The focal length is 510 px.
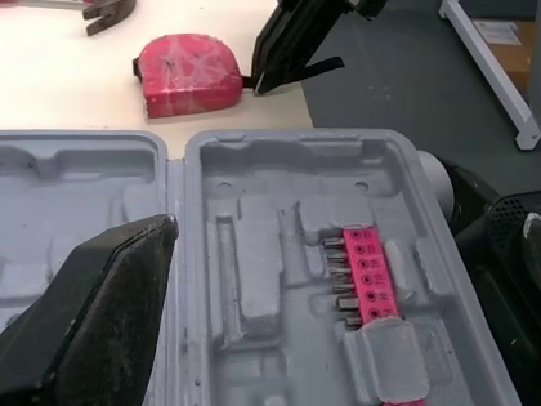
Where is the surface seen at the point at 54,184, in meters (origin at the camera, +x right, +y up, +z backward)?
(-0.101, 0.009, -0.246)

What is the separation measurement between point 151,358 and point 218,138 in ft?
0.571

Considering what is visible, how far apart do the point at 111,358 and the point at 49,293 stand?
1.2cm

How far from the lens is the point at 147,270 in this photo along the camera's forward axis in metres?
0.086

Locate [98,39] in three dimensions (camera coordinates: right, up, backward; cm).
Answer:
(-11.2, 10.7, -33.8)

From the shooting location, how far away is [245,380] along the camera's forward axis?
0.650ft

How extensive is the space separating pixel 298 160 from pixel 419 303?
95mm

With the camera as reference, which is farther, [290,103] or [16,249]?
[290,103]

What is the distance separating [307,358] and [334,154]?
108 mm

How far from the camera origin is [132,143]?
0.817ft

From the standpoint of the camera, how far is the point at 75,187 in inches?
9.73

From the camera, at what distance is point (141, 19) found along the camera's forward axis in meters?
0.357

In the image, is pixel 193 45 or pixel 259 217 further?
pixel 193 45

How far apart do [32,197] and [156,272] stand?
175 mm

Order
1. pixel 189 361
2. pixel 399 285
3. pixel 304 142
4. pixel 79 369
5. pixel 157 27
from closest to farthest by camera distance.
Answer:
pixel 79 369 → pixel 189 361 → pixel 399 285 → pixel 304 142 → pixel 157 27

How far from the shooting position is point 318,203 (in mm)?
238

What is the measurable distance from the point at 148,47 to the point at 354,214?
0.163m

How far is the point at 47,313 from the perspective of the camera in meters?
0.066

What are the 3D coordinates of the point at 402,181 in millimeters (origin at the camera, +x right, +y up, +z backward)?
(68, 11, -255)

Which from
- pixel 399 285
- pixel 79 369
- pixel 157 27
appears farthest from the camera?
pixel 157 27

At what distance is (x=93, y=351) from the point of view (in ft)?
0.217

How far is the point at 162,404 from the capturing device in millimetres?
175

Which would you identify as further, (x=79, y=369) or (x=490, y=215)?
(x=490, y=215)
